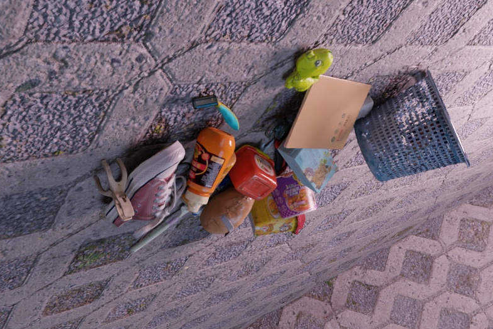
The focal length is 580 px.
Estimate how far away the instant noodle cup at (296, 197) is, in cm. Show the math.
Edge pixels: (284, 173), (303, 214)
Physical size parallel to the image plane ~ 10.3 cm
Size in the image = sqrt((303 - 284)**2 + (214 - 173)**2) = 45 px
Depth = focal length * physical size / size in the image = 580 * 10.3 / 45 = 132.8 cm
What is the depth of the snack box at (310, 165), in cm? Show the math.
Edge pixels: (281, 144), (318, 193)
Physical size parallel to the image plane ~ 12.6 cm
Size in the image = sqrt((318 - 281)**2 + (193 - 144)**2) = 61 px
Depth = focal length * physical size / size in the image = 580 * 12.6 / 61 = 119.8 cm
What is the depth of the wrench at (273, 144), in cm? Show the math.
Edge pixels: (285, 118), (278, 174)
Physical size parallel to the image plane ~ 11.8 cm
Size in the image = sqrt((285 - 278)**2 + (174 - 118)**2) = 56 px
Depth = focal length * physical size / size in the image = 580 * 11.8 / 56 = 122.2 cm
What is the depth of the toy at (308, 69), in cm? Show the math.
Edge pixels: (327, 48), (287, 88)
Physical size parallel to the image plane ~ 9.3 cm
Size in the image = sqrt((327 - 287)**2 + (88 - 48)**2) = 57 px
Depth = focal length * physical size / size in the image = 580 * 9.3 / 57 = 94.6 cm
